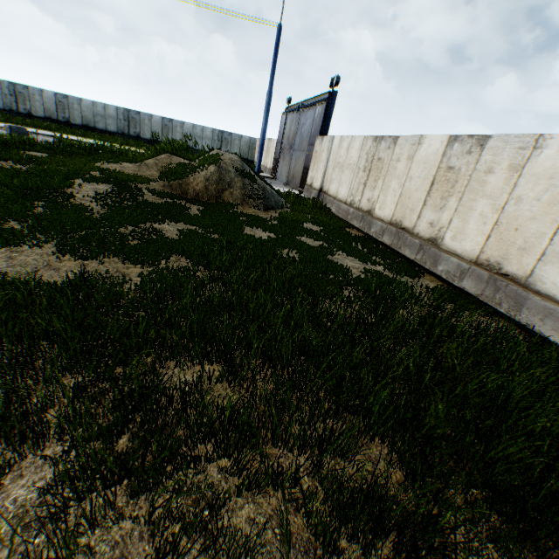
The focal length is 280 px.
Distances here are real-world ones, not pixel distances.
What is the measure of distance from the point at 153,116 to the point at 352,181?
31.9 meters

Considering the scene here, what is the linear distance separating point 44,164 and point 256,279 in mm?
9644

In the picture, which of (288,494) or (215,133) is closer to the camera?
(288,494)

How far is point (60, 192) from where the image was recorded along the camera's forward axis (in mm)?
6902

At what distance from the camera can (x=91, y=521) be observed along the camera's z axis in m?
1.70

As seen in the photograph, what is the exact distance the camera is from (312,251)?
8.01 meters

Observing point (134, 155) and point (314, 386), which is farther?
point (134, 155)

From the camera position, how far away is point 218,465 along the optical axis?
228cm

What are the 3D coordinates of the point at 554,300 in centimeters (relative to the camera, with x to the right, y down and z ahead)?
(529, 41, 538)

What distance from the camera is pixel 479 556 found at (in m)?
2.06

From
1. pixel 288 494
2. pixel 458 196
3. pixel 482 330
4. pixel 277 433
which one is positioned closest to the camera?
pixel 288 494

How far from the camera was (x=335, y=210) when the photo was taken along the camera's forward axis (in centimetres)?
1419

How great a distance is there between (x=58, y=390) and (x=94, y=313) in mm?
1138

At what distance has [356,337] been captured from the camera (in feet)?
13.2

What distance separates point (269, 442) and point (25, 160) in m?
12.1

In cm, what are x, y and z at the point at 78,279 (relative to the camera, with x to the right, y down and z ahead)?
(-285, 1, 395)

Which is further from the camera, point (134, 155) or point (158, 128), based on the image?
point (158, 128)

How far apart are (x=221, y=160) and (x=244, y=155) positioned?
29543 millimetres

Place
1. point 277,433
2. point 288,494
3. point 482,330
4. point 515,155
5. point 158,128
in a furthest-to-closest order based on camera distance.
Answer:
1. point 158,128
2. point 515,155
3. point 482,330
4. point 277,433
5. point 288,494

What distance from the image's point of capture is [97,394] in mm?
2420

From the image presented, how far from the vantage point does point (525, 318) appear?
5793mm

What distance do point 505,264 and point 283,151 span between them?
2255 cm

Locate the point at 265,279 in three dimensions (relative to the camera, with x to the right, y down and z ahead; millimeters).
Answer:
(-282, 9, 5469)
